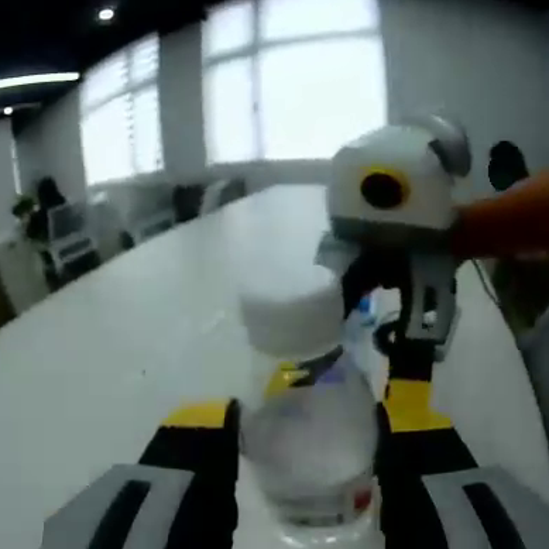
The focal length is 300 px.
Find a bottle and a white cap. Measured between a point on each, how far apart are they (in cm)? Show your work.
Bottle: pixel (309, 419), depth ≈ 8.5 cm
White cap: pixel (294, 309), depth ≈ 8.0 cm
Difference in the image plane ≈ 3.6 cm
Depth difference = 8.5 - 8.0 = 0.5 cm
Distance = √(difference in the image plane² + depth difference²) = √(3.6² + 0.5²) = 3.6 cm
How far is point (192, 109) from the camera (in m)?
2.628
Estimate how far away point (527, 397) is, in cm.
32.5
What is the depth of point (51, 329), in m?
0.522
